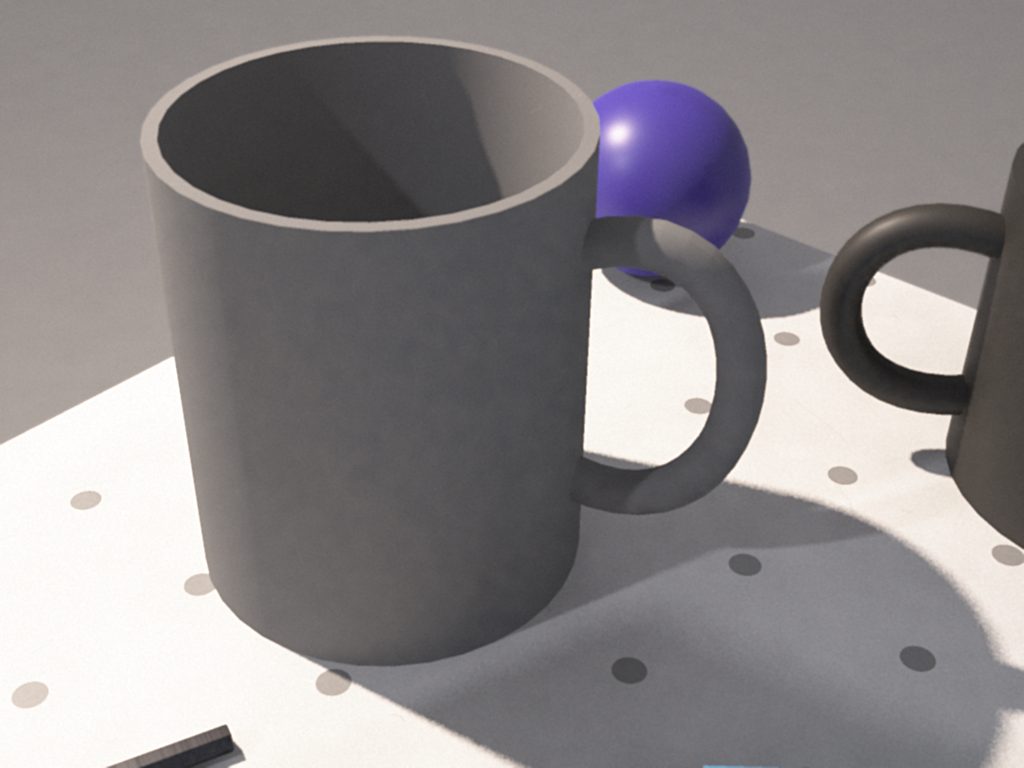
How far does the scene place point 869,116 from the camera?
2.729 meters

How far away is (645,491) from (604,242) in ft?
0.193

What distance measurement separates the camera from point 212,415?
266 millimetres

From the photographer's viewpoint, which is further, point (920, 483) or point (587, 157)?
point (920, 483)

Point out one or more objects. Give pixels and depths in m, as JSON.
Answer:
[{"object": "mug", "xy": [991, 352], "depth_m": 0.315}]

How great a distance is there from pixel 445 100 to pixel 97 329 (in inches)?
73.77

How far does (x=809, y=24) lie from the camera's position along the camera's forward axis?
3.131m

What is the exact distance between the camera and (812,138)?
2.644m

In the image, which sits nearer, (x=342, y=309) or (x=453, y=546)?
(x=342, y=309)

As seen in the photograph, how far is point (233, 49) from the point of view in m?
2.973

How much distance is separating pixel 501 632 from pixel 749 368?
0.256ft

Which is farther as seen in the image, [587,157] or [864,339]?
[864,339]

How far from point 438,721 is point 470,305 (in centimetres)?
8.8

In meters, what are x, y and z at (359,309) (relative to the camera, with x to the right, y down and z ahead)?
(-0.026, -0.013, 0.237)

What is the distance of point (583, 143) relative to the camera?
0.842 feet

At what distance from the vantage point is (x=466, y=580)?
0.279m

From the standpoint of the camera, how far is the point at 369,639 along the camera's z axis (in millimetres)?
283

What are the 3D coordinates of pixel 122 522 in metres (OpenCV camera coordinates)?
(-0.091, 0.032, 0.323)
